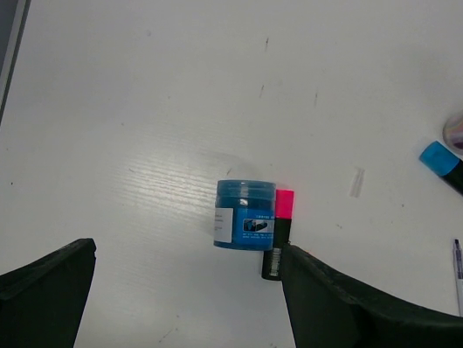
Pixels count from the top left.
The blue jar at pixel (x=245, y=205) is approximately 6 cm in width.
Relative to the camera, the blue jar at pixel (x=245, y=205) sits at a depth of 35 cm.
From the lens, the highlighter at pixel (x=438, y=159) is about 38 cm away.
